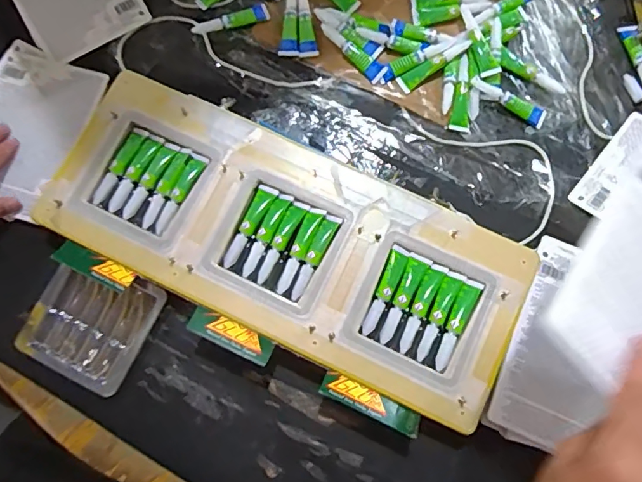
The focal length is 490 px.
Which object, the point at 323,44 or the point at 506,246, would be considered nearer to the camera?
the point at 506,246

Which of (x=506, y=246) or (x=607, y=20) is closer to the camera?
(x=506, y=246)

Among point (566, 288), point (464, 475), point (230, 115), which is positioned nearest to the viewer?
point (566, 288)

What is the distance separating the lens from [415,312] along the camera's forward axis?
0.424 m

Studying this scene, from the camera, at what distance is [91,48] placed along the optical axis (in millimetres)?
520

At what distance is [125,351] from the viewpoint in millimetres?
443

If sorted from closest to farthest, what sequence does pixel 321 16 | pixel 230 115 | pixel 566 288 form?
pixel 566 288
pixel 230 115
pixel 321 16

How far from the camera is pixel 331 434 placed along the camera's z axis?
433 millimetres

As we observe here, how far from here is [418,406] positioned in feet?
1.318

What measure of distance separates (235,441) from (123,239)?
8.02 inches

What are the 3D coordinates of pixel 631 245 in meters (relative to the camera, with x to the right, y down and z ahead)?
(0.195, 0.003, 0.311)

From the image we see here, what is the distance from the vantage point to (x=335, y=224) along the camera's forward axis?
17.37 inches

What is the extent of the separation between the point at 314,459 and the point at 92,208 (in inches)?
11.71

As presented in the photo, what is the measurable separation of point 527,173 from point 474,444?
0.260 metres

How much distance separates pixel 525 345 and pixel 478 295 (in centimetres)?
5.8

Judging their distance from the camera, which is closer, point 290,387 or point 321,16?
point 290,387

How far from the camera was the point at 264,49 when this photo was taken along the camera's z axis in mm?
519

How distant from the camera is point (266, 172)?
0.450 meters

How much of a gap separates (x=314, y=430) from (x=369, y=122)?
0.980 feet

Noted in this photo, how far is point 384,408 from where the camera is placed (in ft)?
1.314

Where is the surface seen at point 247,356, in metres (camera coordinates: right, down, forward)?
(-0.061, 0.096, 0.411)

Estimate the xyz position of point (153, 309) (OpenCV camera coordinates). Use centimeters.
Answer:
(-15.0, 6.1, 44.3)

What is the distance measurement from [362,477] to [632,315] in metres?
0.255
